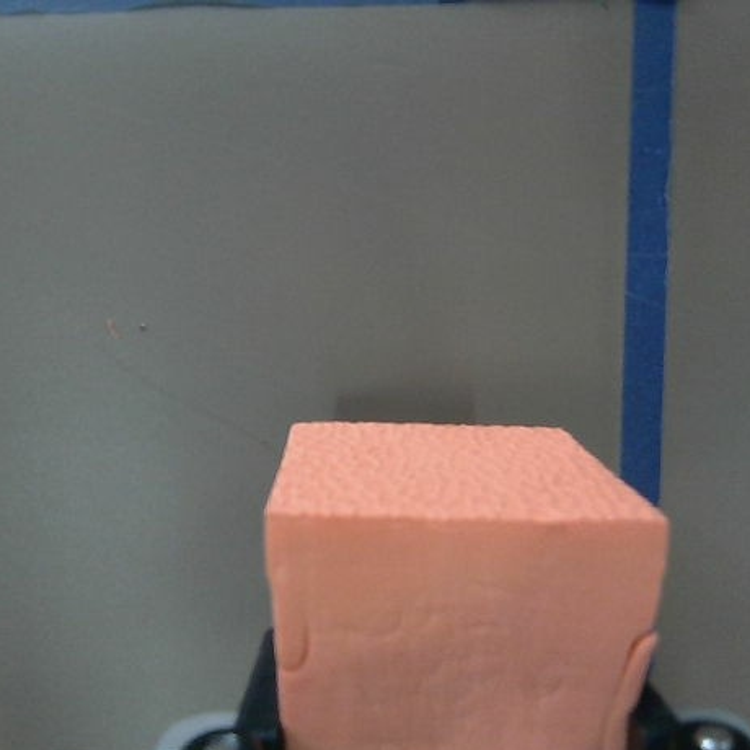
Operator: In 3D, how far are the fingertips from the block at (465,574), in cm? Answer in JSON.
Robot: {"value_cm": 5.5}
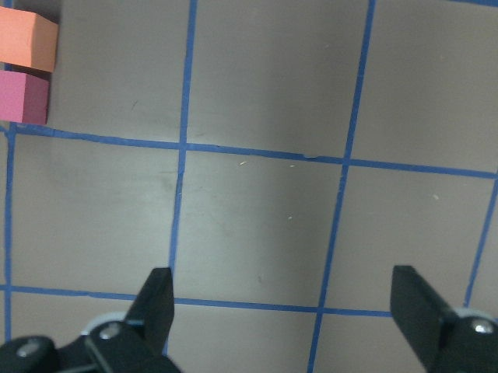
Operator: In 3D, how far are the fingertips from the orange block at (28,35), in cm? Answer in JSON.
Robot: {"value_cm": 44.3}
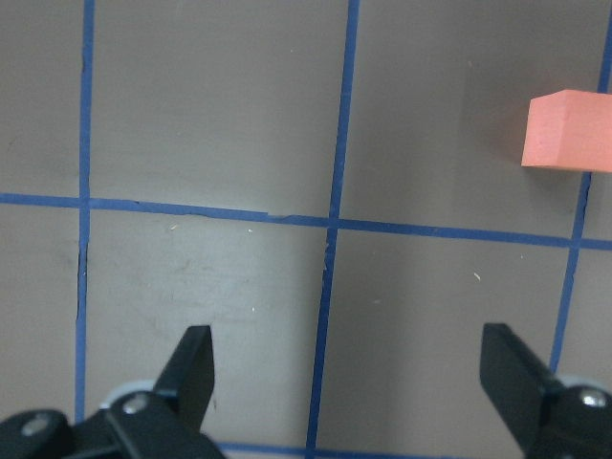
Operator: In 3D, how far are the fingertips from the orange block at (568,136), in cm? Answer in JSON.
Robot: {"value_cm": 31.2}
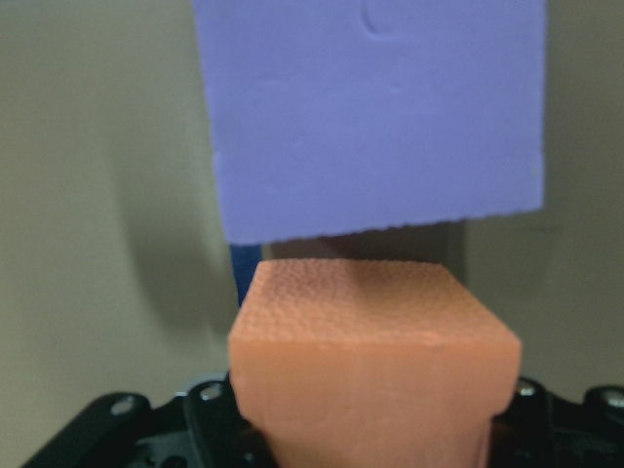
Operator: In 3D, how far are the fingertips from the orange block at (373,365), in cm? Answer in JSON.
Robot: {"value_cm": 6.4}
